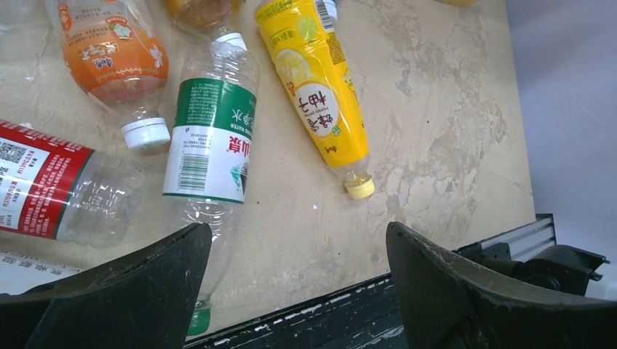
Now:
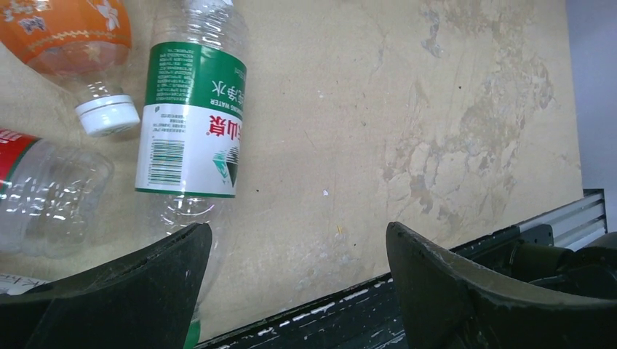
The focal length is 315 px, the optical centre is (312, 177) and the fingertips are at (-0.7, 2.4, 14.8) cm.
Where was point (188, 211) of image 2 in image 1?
[209, 212]
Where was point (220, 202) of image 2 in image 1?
[233, 207]
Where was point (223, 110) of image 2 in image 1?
[239, 132]
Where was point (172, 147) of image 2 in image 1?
[198, 160]
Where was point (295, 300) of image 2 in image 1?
[287, 301]
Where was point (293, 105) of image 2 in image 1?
[290, 132]
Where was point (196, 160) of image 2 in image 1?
[217, 171]
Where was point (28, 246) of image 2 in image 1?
[81, 235]
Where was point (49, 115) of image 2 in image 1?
[92, 132]
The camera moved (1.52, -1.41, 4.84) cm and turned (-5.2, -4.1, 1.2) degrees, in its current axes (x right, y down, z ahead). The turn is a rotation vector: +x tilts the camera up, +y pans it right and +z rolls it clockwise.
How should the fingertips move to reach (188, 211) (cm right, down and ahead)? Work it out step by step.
Match in image 1: (209, 212)
Lens distortion: small
Without the rotation = (209, 212) rotated by (5.2, 4.1, -1.2) degrees = (234, 185)
Disparity in x = 234 − 188 = 46 px
Pixels from centre = 234 − 312 = -78 px
Depth = (focal length × move right − pixels from centre × move ahead) ÷ disparity = (315 × 1.52 − (-78) × 4.84) ÷ 46 = (478.8 − (-377.52)) ÷ 46 = 856.32 ÷ 46 = 18.6 cm
Right of the camera = (x − centre x) × depth ÷ focal length = (188 − 312) × 18.6 ÷ 315 = -7.3 cm
Down from the camera = (y − centre y) × depth ÷ focal length = (211 − 177) × 18.6 ÷ 315 = 2.0 cm
From the fingertips = (right, down, depth) − fingertips = (-7.3, 2.0, 18.6) − (-0.7, 2.4, 14.8) = (-6.6, -0.4, 3.8) cm
Between the fingers? no
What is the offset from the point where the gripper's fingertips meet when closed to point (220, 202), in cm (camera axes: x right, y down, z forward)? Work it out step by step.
Match in image 1: (233, 207)
Lens distortion: small
Without the rotation = (233, 207) rotated by (5.2, 4.1, -1.2) degrees = (257, 179)
Disparity in x = 257 − 220 = 37 px
Pixels from centre = 257 − 312 = -55 px
Depth = (focal length × move right − pixels from centre × move ahead) ÷ disparity = (315 × 1.52 − (-55) × 4.84) ÷ 37 = (478.8 − (-266.2)) ÷ 37 = 745 ÷ 37 = 20.1 cm
Right of the camera = (x − centre x) × depth ÷ focal length = (220 − 312) × 20.1 ÷ 315 = -5.9 cm
Down from the camera = (y − centre y) × depth ÷ focal length = (202 − 177) × 20.1 ÷ 315 = 1.6 cm
From the fingertips = (right, down, depth) − fingertips = (-5.9, 1.6, 20.1) − (-0.7, 2.4, 14.8) = (-5.2, -0.8, 5.3) cm
Between the fingers? no
